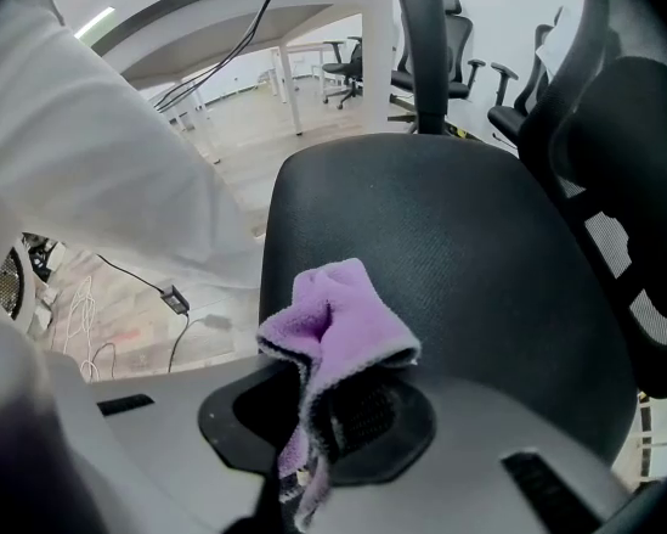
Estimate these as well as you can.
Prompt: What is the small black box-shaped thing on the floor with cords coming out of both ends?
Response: It looks like a power adapter.

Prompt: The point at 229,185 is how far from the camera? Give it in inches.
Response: 39.1 in

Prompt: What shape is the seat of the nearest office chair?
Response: It is a broad, flat shape with rounded corners.

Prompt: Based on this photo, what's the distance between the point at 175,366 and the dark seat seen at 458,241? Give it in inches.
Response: 33.3 in

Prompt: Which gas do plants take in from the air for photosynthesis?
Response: Carbon dioxide.

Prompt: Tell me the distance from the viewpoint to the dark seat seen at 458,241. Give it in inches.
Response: 5.7 in

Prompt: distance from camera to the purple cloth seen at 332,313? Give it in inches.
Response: 3.9 in

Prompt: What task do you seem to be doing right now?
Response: I seem to be wiping a chair or handling a cloth over its seat.

